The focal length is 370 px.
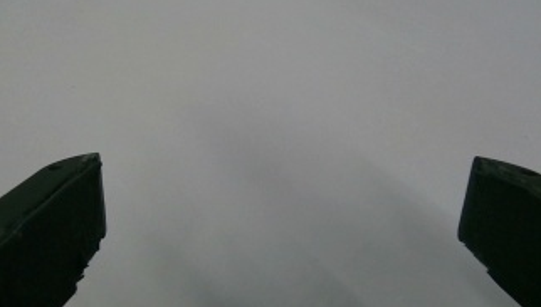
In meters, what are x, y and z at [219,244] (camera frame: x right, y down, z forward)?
(-0.020, 0.034, 0.139)

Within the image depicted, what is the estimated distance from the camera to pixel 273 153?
0.541 feet

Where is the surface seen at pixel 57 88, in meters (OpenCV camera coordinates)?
(-0.115, -0.035, 0.188)

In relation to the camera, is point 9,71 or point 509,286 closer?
point 509,286

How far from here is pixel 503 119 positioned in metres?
0.179

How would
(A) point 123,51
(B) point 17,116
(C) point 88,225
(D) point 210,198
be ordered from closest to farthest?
1. (C) point 88,225
2. (D) point 210,198
3. (B) point 17,116
4. (A) point 123,51

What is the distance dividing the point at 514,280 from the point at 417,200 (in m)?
0.072

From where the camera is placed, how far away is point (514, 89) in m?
0.191

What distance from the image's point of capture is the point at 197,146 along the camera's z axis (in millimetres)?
166

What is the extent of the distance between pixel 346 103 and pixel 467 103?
0.194 ft

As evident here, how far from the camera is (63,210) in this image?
69 mm

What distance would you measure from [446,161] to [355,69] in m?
0.068

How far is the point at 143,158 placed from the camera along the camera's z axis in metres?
0.162

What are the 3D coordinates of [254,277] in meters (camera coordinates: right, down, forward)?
(-0.006, 0.044, 0.132)

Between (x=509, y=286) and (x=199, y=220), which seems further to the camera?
(x=199, y=220)

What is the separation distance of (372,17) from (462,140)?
100mm

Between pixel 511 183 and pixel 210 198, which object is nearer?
pixel 511 183

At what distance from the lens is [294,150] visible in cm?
16.6

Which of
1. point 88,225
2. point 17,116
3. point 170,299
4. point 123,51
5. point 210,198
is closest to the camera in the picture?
point 88,225

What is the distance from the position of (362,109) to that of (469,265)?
81 millimetres

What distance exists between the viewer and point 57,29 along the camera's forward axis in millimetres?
219

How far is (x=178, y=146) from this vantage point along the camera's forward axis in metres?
0.166

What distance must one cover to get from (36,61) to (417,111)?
211mm
